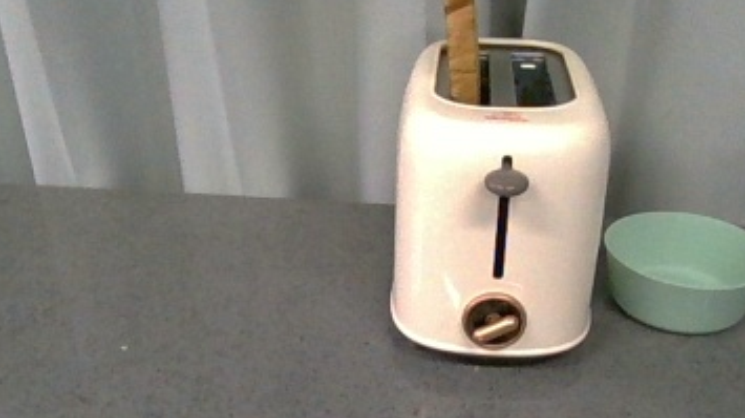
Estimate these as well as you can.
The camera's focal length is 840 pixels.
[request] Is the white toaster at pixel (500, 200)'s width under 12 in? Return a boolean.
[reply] True
